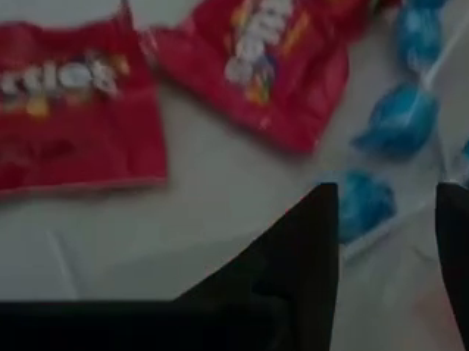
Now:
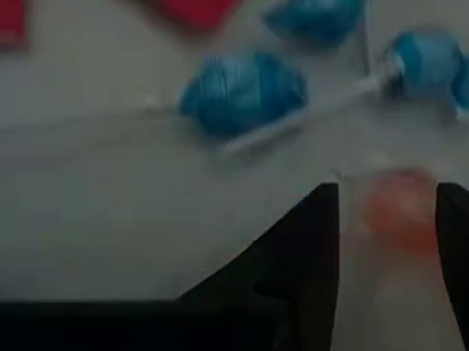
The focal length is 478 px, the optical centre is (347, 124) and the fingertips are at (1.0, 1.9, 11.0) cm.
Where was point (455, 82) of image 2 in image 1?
out of view
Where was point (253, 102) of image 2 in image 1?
[351, 214]
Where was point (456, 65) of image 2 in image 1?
out of view
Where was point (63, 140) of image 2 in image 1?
[202, 261]
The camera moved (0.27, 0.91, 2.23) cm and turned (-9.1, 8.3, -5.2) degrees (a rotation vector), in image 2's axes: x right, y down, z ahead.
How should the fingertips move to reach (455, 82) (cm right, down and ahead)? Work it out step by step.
In image 1: out of view, so can't triangulate
Depth by eye ≈ 14.5 cm
Right of the camera = (x − centre x) × depth / focal length = (455 − 347) × 14.5 / 478 = 3.3 cm
Down from the camera = (y − centre y) × depth / focal length = (82 − 124) × 14.5 / 478 = -1.3 cm
Offset = (right, down, depth) − fingertips = (3.3, -1.3, 14.5) − (1.0, 1.9, 11.0) = (2.3, -3.2, 3.5) cm
Between the fingers? no
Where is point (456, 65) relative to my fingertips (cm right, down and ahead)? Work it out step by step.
In image 1: out of view, so can't triangulate
Depth by eye ≈ 14.2 cm
Right of the camera = (x − centre x) × depth / focal length = (456 − 347) × 14.2 / 478 = 3.2 cm
Down from the camera = (y − centre y) × depth / focal length = (65 − 124) × 14.2 / 478 = -1.8 cm
Offset = (right, down, depth) − fingertips = (3.2, -1.8, 14.2) − (1.0, 1.9, 11.0) = (2.2, -3.7, 3.2) cm
Between the fingers? no
